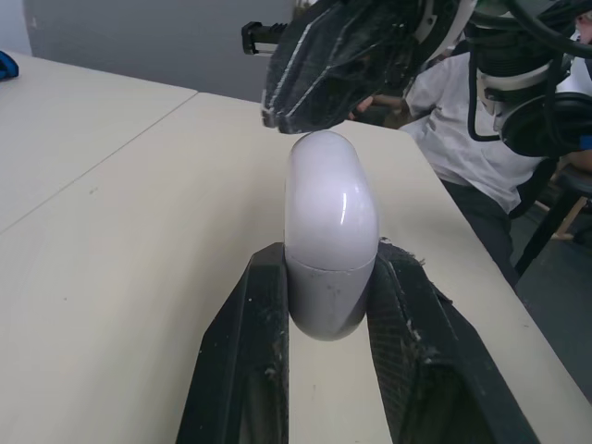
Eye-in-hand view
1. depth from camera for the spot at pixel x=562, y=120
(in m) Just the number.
0.246
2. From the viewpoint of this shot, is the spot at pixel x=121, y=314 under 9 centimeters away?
No.
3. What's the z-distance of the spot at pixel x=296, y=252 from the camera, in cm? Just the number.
7.5
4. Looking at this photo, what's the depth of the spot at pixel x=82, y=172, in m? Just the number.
0.331
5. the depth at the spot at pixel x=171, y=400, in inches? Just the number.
6.9
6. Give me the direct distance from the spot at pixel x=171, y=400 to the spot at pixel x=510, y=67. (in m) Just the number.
0.279
